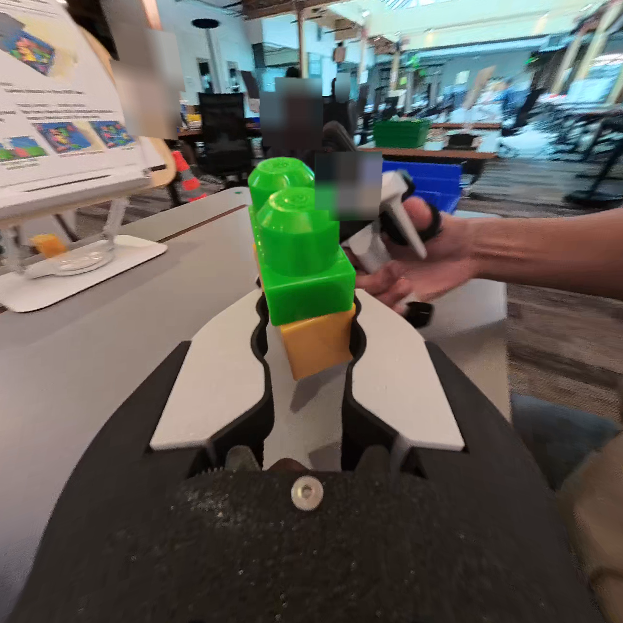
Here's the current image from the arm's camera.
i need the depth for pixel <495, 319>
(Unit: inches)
Somewhere near 12.0 inches.

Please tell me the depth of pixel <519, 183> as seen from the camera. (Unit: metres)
3.499 metres.

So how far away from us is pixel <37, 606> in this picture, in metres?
Looks like 0.040 metres.

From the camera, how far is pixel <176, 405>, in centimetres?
It's about 7.0 centimetres away.

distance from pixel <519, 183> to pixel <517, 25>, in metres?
Close to 3.769 metres.

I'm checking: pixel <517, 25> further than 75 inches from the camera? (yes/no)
yes

